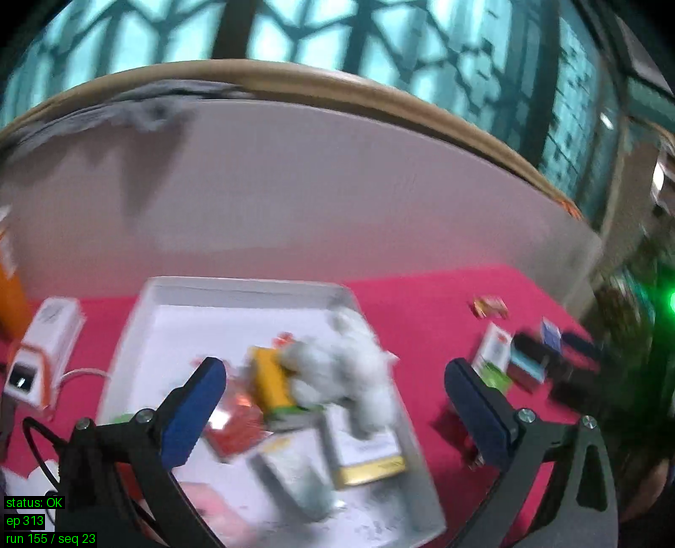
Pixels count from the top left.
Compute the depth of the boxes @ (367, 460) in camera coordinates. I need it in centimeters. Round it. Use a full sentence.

The image puts the boxes @ (367, 460) at a depth of 17 centimeters.

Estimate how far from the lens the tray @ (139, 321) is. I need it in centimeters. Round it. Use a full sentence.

Looking through the camera, the tray @ (139, 321) is about 22 centimeters away.

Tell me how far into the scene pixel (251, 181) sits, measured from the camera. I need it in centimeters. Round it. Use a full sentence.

The depth of pixel (251, 181) is 27 centimeters.

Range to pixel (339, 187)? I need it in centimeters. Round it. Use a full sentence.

From the lens, pixel (339, 187) is about 32 centimeters away.

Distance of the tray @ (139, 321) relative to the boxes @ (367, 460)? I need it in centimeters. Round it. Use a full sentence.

Going straight from the boxes @ (367, 460) to the tray @ (139, 321) covers 26 centimeters.

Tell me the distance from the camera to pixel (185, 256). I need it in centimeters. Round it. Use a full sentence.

From the lens, pixel (185, 256) is about 29 centimeters away.

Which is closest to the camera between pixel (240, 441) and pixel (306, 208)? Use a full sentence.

Of the two, pixel (240, 441) and pixel (306, 208), the one nearest the camera is pixel (240, 441).

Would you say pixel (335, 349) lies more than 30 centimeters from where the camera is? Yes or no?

No

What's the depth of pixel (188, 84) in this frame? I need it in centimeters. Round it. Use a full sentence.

Pixel (188, 84) has a depth from the camera of 18 centimeters.

